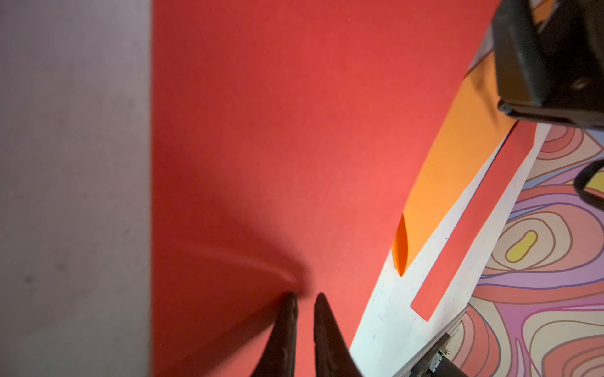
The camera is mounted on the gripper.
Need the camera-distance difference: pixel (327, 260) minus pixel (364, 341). -70 millimeters
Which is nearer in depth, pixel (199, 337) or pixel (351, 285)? pixel (199, 337)
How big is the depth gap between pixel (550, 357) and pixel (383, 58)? 423 millimeters
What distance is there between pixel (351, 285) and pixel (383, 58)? 106 millimeters
